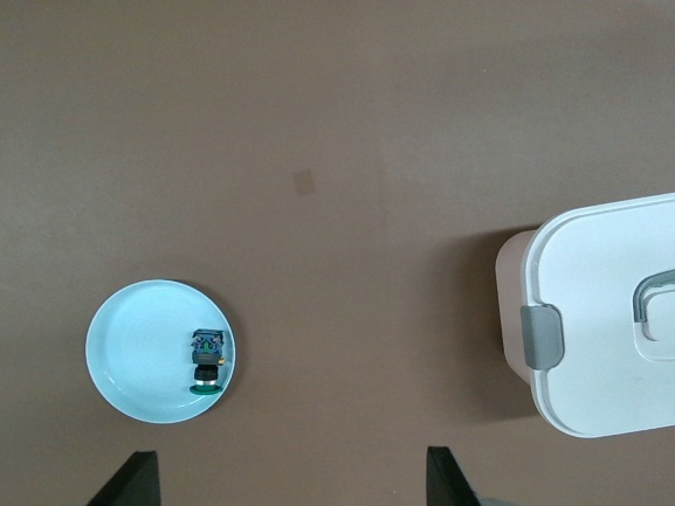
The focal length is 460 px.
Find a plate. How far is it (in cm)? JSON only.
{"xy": [139, 335], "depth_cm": 58.0}
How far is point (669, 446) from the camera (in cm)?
63.3
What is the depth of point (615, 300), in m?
0.443
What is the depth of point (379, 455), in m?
0.614
